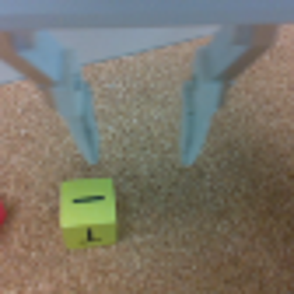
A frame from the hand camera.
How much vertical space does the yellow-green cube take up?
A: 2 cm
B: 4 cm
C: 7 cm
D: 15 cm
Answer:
B
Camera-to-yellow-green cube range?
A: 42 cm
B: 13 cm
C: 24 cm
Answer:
C
